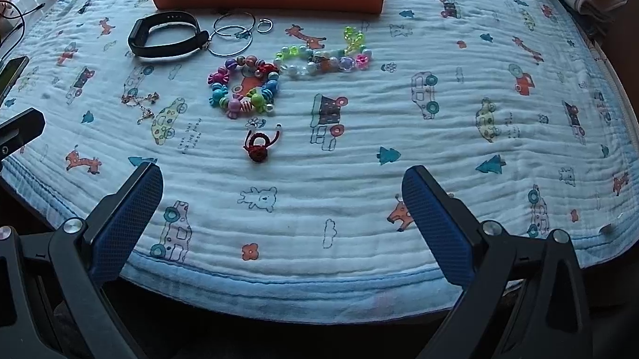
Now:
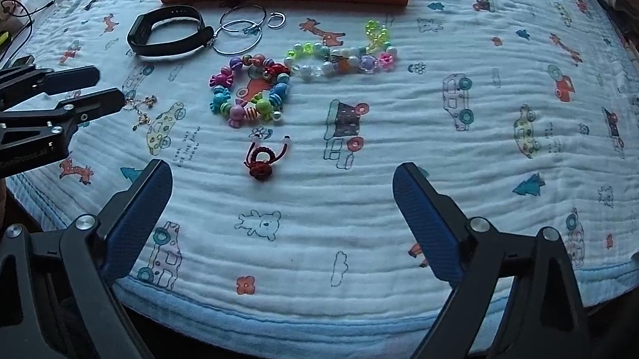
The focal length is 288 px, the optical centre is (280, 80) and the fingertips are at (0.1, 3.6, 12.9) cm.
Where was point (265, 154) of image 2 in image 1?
[261, 139]
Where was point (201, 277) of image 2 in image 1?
[209, 247]
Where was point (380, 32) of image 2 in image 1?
[356, 37]
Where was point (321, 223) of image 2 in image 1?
[310, 196]
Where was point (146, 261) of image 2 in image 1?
[158, 238]
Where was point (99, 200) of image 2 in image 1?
[109, 187]
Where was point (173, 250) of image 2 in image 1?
[183, 226]
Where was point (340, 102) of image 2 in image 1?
[323, 96]
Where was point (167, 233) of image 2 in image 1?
[176, 212]
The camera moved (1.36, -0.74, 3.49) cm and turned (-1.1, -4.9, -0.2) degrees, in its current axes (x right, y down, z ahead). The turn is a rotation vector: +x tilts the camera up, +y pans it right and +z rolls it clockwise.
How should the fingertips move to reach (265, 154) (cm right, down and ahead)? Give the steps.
In image 1: (261, 139)
Lens distortion: small
With the camera's turn undone = (261, 139) rotated by (1.1, 4.9, 0.2) degrees = (285, 133)
Parallax in y = 133 − 154 = -21 px
Pixels from centre = 133 − 80 = 53 px
Depth = (focal length × move down − pixels from centre × move ahead) / parallax = (288 × (-0.74) − 53 × 3.49) / (-21) = (-213.12 − 184.97) / (-21) = -398.09 / (-21) = 19.0 cm
Right of the camera = (x − centre x) × depth / focal length = (265 − 280) × 19.0 / 288 = -1.0 cm
Down from the camera = (y − centre y) × depth / focal length = (154 − 80) × 19.0 / 288 = 4.9 cm
From the fingertips = (right, down, depth) − fingertips = (-1.0, 4.9, 19.0) − (0.1, 3.6, 12.9) = (-1.1, 1.3, 6.1) cm
Would the fingertips close on that exact spot? no
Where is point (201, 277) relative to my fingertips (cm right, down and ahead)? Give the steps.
In image 1: (209, 247)
Lens distortion: too large to triangulate
Estimated depth ≈ 13.7 cm
Right of the camera ≈ -4.7 cm
Down from the camera ≈ 11.7 cm
From the fingertips = (right, down, depth) − fingertips = (-4.7, 11.7, 13.7) − (0.1, 3.6, 12.9) = (-4.8, 8.1, 0.8) cm
Would the fingertips close on that exact spot? no
